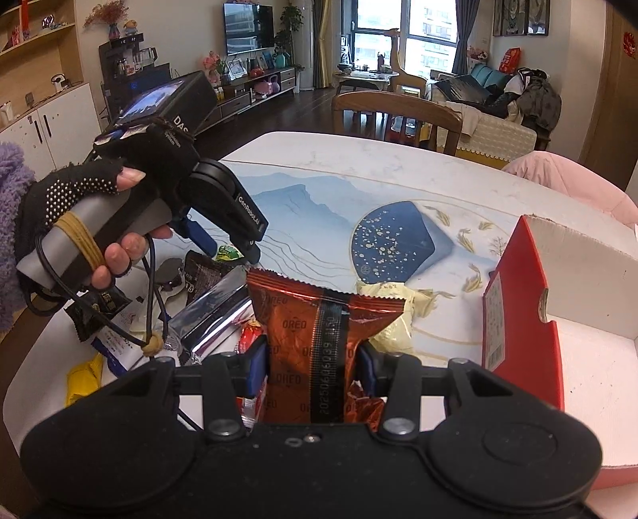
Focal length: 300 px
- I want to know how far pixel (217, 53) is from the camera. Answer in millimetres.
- 2530 millimetres.
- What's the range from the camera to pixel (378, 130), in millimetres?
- 2844 millimetres.
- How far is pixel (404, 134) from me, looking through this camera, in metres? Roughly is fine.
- The camera is 2.19 metres from pixel (404, 134).
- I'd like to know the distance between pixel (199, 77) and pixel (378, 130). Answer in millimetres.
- Close to 3090 millimetres.
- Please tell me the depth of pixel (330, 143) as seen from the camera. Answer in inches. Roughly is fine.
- Somewhere near 22 inches.
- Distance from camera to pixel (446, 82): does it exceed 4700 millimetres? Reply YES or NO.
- NO.
